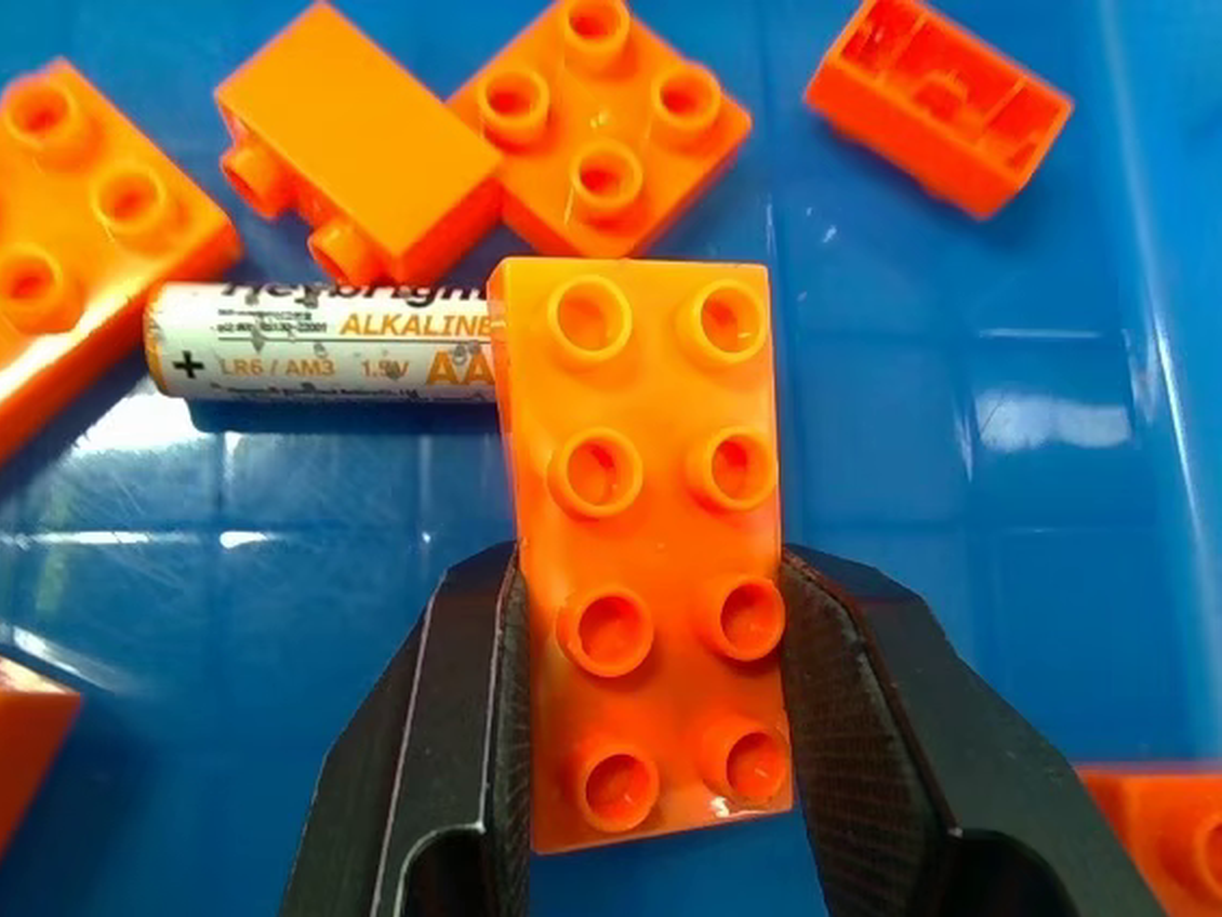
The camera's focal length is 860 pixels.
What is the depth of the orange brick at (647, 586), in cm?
9.1
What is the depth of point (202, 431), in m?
0.113
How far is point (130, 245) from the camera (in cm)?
10.6
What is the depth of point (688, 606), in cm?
9.0
